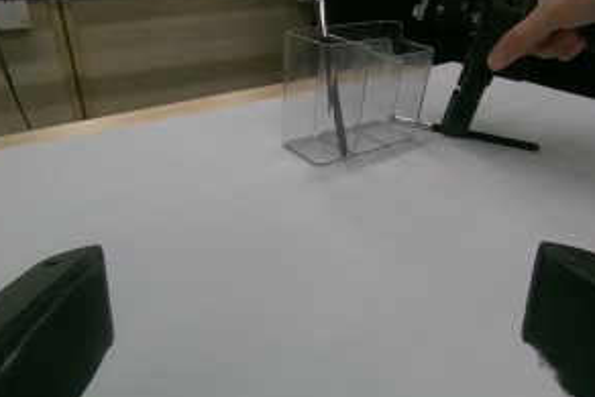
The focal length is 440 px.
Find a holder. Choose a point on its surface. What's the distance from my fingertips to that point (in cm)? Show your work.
Where the fingertips would meet: at (311, 262), depth ≈ 11.4 cm
Holder: at (355, 70), depth ≈ 34.6 cm
Ahead = object depth - fingertip depth = 34.6 - 11.4 = 23.2 cm
Right of the fingertips ≈ 5.4 cm
Down from the fingertips ≈ -13.5 cm
Total distance = √(ahead² + right² + down²) = √(23.2² + 5.4² + (-13.5)²) = 27.4 cm
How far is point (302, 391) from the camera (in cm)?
19.9
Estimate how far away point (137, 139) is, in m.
0.42
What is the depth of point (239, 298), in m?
0.25
